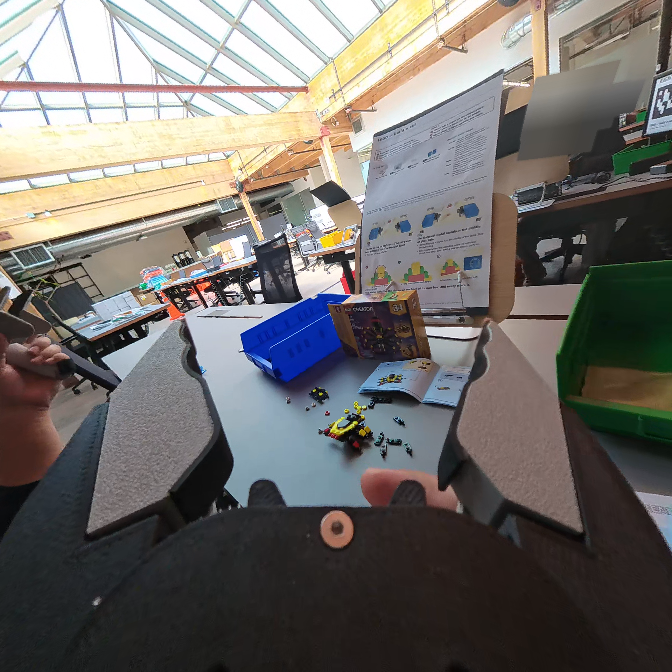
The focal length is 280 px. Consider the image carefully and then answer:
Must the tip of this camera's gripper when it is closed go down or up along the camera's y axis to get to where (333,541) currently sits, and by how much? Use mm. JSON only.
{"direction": "down", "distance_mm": 52}

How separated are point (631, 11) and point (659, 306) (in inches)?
263.40

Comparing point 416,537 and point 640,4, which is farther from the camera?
point 640,4

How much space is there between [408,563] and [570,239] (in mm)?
2838

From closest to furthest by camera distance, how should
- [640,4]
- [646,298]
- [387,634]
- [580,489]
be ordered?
[387,634] → [580,489] → [646,298] → [640,4]

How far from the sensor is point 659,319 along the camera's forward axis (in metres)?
0.44

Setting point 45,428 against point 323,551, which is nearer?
point 323,551

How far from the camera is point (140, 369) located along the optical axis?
0.09 metres

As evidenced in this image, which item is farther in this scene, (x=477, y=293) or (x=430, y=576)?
(x=477, y=293)

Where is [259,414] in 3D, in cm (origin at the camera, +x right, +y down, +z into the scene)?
(-16.0, 16.4, 58.6)

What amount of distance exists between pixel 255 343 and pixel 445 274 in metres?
0.53

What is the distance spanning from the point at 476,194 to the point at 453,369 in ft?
1.04

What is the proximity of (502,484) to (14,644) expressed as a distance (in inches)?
3.38

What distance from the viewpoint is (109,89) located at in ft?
14.11

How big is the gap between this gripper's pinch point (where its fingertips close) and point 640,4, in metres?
7.10

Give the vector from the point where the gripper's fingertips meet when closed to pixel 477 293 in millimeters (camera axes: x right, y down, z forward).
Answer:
(256, -62, 358)

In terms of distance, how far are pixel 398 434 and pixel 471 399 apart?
363 millimetres

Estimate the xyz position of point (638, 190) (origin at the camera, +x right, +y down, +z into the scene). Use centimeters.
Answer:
(128.0, -61.5, 119.1)

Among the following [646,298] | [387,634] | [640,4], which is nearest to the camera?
[387,634]

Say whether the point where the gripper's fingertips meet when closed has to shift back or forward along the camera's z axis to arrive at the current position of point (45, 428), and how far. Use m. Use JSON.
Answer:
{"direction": "forward", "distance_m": 0.311}

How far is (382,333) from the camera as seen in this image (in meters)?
0.58

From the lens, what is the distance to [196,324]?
1.70 meters

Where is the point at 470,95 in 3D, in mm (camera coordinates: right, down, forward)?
(263, -470, 550)

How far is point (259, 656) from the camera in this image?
37mm

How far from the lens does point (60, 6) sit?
424.7cm

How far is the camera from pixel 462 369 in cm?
49.6

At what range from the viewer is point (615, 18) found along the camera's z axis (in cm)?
403.3
